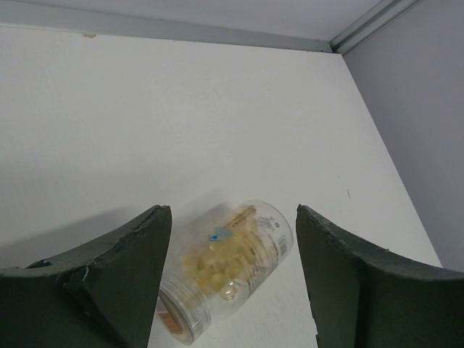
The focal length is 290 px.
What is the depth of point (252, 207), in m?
0.205
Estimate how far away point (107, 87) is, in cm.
20.1
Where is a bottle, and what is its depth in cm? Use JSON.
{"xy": [220, 271], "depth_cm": 16.4}
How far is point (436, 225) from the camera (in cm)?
47.1
